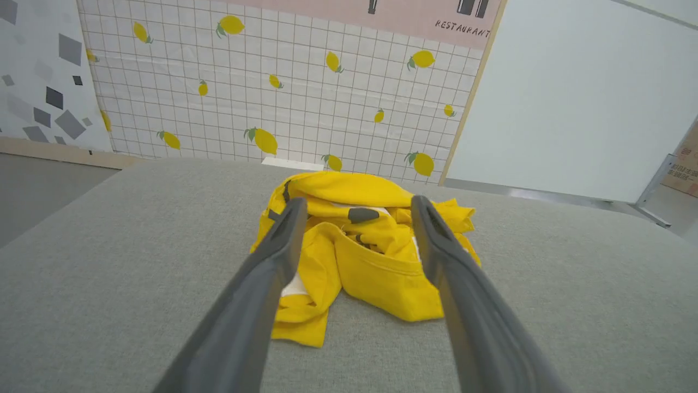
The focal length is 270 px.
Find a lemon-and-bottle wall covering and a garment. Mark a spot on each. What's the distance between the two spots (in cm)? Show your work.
Lemon-and-bottle wall covering: at (325, 82), depth ≈ 84.9 cm
Garment: at (360, 255), depth ≈ 22.4 cm
Offset across the image ≈ 40.0 cm
Depth offset = 84.9 - 22.4 = 62.5 cm
Distance = √(offset across the image² + depth offset²) = √(40.0² + 62.5²) = 74.2 cm
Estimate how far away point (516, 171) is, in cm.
120.3
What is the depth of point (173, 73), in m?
0.827
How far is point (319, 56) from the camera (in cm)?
81.2
